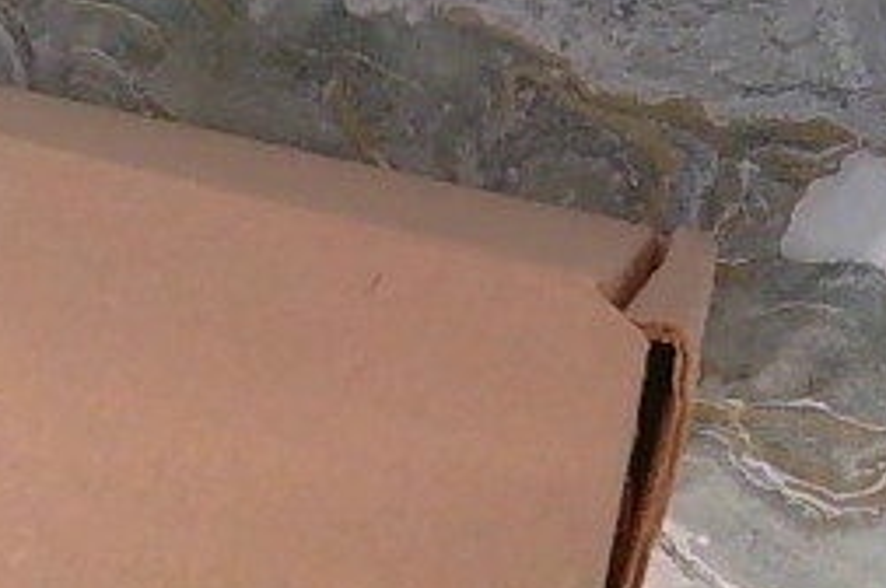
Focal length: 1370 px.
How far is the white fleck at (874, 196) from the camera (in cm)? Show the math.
Actual span: about 1.5 cm
Opposite edges: (858, 259), (885, 158)
Span in pixels = sqrt((885 - 858)^2 + (259 - 158)^2) = 105 px
Depth = focal length * actual span / span in pixels = 1370 * 1.5 / 105 = 19.6 cm
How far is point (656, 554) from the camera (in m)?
0.201
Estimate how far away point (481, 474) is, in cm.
8.6
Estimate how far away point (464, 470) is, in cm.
8.6
